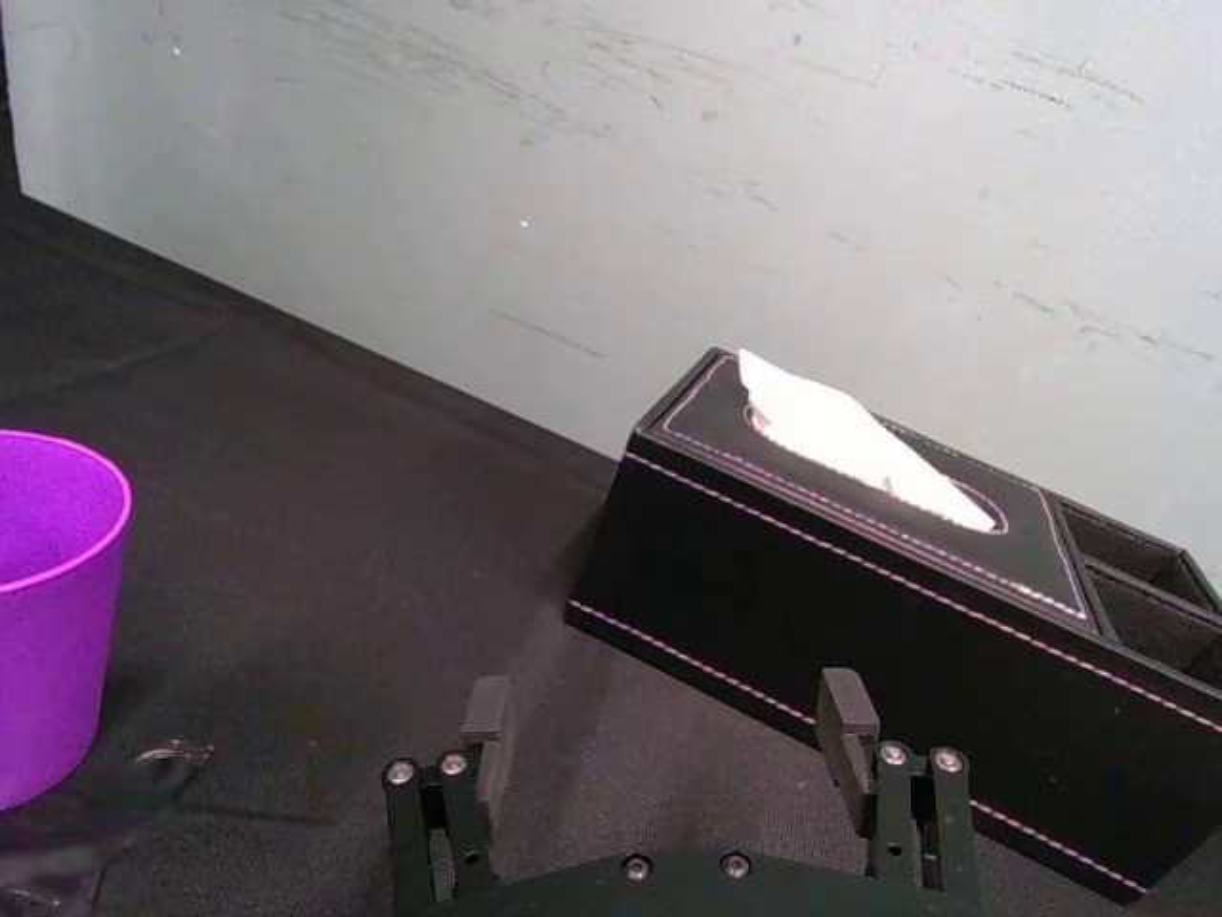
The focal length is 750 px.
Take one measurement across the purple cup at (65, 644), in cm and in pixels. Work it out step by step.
True size ≈ 9.0 cm
Endpoints: (65, 440), (65, 776)
Size in the image = 776 - 440 = 336 px
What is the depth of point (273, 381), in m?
0.403
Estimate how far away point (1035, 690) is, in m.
0.252
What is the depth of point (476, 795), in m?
0.148
